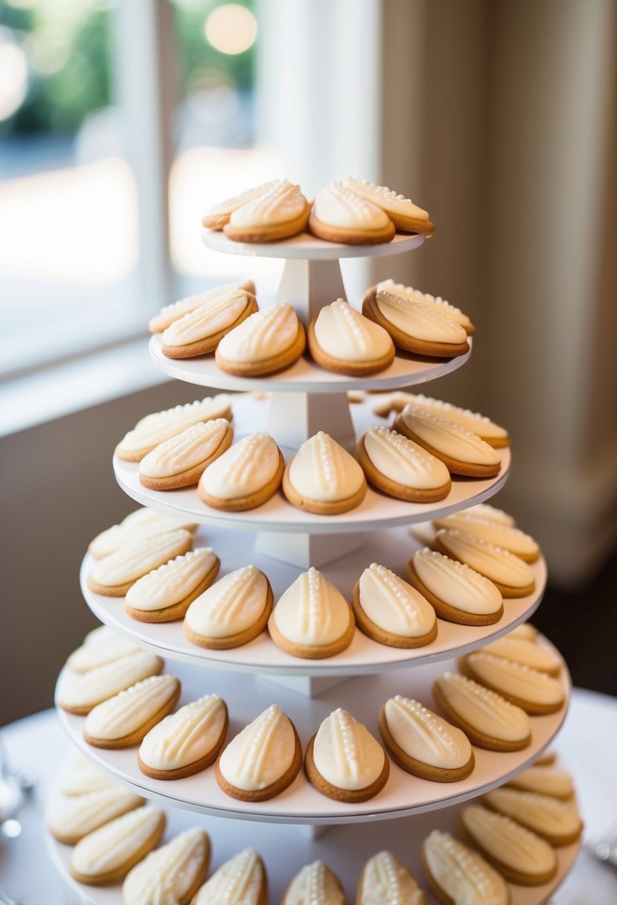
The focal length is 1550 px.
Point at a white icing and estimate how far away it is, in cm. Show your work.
Pixel: (347, 752)
Edge pixels: (327, 717), (366, 787)
Size in pixels = √((366 − 327)² + (787 − 717)²) = 80 px
Actual size ≈ 4.9 cm
Depth = focal length × actual size / size in pixels = 1550 × 4.9 / 80 = 94.9 cm
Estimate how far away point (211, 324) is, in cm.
97.3
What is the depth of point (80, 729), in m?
1.023
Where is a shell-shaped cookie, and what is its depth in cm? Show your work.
Pixel: (117, 843)
Edge pixels: (71, 872), (164, 815)
Size in pixels = √((164 − 71)² + (872 − 815)²) = 109 px
Actual size ≈ 7.2 cm
Depth = focal length × actual size / size in pixels = 1550 × 7.2 / 109 = 102.4 cm
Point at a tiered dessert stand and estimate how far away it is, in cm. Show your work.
Pixel: (292, 676)
Edge pixels: (297, 237), (351, 897)
Size in pixels = √((351 − 297)² + (897 − 237)²) = 662 px
Actual size ≈ 43.0 cm
Depth = focal length × actual size / size in pixels = 1550 × 43.0 / 662 = 100.7 cm
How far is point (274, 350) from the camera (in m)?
0.927
